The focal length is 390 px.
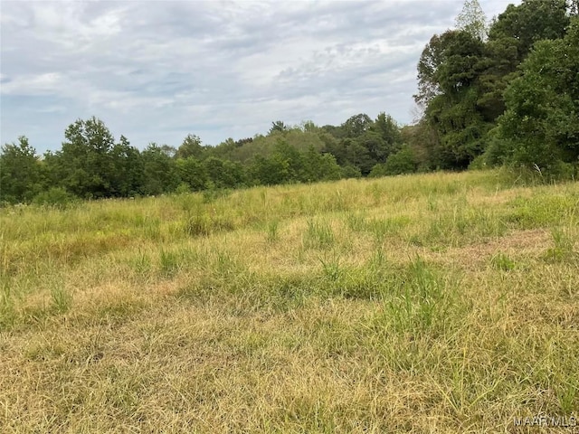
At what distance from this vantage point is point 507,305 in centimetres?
272

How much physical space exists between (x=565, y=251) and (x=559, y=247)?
0.31 feet

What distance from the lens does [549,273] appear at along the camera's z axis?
3.20 m

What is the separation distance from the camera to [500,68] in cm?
2767

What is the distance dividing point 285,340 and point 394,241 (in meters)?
2.71

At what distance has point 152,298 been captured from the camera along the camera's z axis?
3.48 meters

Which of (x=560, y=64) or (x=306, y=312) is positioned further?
(x=560, y=64)

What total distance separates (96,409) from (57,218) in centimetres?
715

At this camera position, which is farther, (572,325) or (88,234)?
(88,234)

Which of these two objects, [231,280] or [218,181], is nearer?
[231,280]

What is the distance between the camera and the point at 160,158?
3164cm

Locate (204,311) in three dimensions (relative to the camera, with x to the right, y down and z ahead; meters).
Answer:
(-0.70, 0.79, 3.21)

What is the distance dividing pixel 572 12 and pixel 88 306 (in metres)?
32.7

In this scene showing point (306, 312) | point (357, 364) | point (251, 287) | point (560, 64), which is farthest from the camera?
point (560, 64)

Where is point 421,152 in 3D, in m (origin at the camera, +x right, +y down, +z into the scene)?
(11.94, -5.87, 35.09)

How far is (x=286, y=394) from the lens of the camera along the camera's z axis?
2.06 meters

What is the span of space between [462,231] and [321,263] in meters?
2.12

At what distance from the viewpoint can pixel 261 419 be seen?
1.91 meters

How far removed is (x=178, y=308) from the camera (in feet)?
10.8

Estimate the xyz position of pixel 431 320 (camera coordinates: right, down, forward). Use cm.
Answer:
(94, 68, 254)

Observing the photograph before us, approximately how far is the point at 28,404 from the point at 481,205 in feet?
21.7

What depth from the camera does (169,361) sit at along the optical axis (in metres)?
2.52

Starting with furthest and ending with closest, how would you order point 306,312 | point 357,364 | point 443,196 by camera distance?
point 443,196
point 306,312
point 357,364
